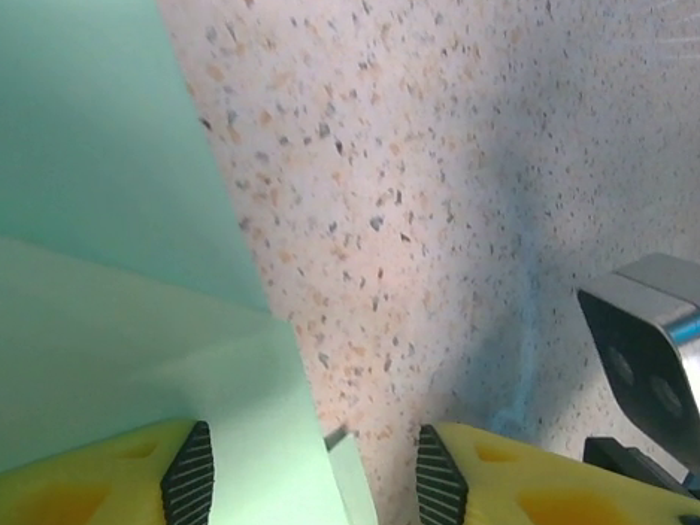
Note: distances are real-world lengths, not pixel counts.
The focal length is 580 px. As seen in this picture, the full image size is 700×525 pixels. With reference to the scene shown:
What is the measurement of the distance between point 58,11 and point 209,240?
0.135 feet

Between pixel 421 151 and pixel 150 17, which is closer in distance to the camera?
pixel 150 17

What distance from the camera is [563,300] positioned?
227mm

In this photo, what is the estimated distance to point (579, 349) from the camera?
246 millimetres

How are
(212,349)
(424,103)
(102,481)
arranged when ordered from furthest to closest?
(424,103), (212,349), (102,481)

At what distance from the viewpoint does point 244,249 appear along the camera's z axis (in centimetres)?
10.3

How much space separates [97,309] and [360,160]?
0.065m

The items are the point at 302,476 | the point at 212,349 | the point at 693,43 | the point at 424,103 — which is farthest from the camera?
the point at 693,43

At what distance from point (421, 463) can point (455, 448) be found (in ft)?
0.050

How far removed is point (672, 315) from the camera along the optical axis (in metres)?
0.124

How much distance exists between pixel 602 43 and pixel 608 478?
206 millimetres

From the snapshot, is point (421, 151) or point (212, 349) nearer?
point (212, 349)

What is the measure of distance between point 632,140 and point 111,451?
0.267 metres

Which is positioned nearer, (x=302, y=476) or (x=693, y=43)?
(x=302, y=476)

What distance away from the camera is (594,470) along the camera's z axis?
0.075 m

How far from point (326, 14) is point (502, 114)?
7.9cm

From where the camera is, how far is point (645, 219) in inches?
11.91

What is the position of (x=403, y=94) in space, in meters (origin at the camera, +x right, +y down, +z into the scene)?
(0.012, -0.039, 0.135)

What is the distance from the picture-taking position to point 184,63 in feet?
0.293

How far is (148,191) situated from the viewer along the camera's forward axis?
0.286ft

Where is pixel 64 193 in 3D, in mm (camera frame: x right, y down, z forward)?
(-39, -10, 77)

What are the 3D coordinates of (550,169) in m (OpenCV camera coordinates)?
(0.069, -0.032, 0.204)

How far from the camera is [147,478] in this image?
69 millimetres
